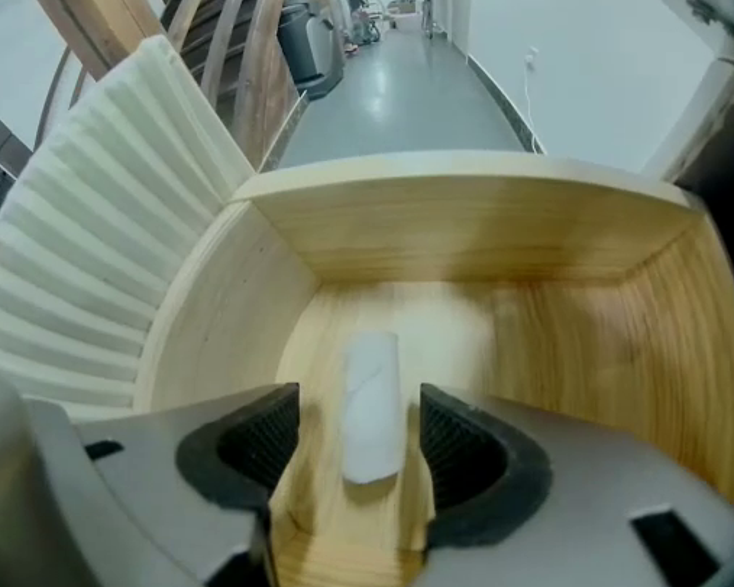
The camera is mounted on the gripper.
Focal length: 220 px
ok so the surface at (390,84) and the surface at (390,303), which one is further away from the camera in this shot the surface at (390,84)
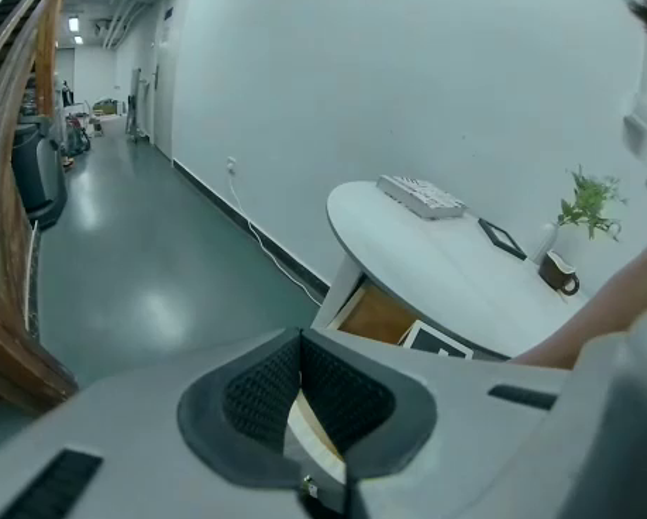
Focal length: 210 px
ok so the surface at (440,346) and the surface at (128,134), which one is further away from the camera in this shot the surface at (128,134)
